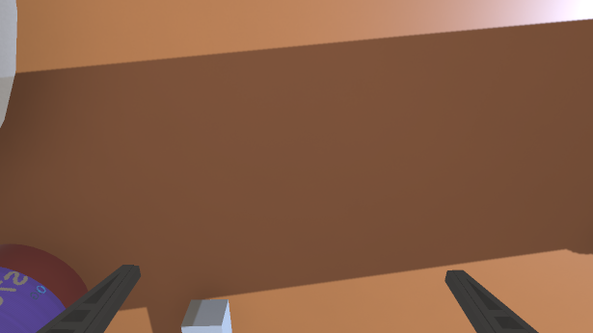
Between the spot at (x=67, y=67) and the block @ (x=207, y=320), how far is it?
Around 0.121 meters
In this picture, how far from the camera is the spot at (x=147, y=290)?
Around 0.160 meters
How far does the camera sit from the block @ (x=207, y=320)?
Around 0.150 meters
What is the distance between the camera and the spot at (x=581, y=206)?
Around 0.143 meters
